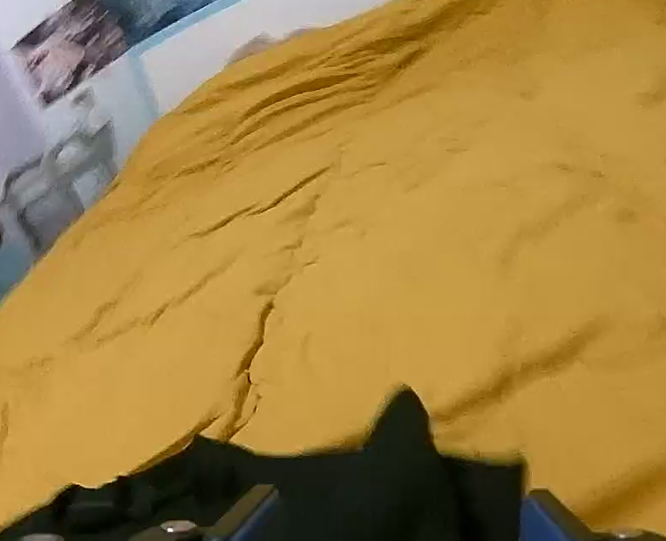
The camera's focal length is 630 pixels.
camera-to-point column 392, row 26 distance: 1.55 m
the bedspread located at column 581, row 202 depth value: 0.55 m
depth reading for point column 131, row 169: 1.76 m
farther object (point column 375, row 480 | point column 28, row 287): Point column 28, row 287
